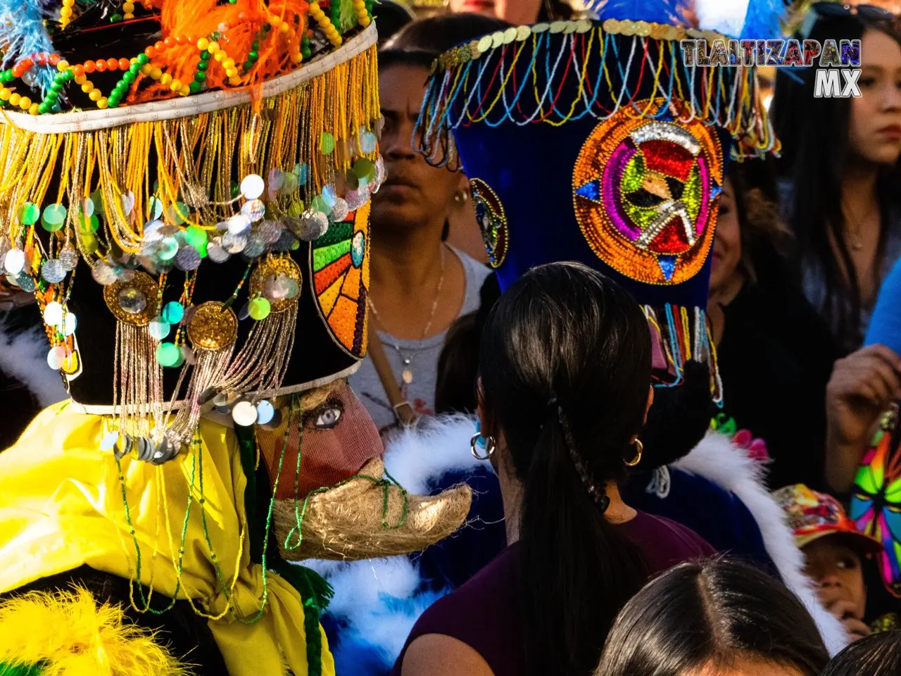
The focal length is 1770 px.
[request] Kindly provide the distance between the child in crowd at column 833, row 554 and the round gold medallion at column 276, row 282. Roughly is fine.
[reply] about 1.3 m
[request] Before the grasp: does the round gold medallion at column 276, row 282 fit within a 0.04 m grip aperture? (yes/no)
[reply] no
[request] How far back from the lens is the child in crowd? Roughly is fine.
[reply] about 2.8 m
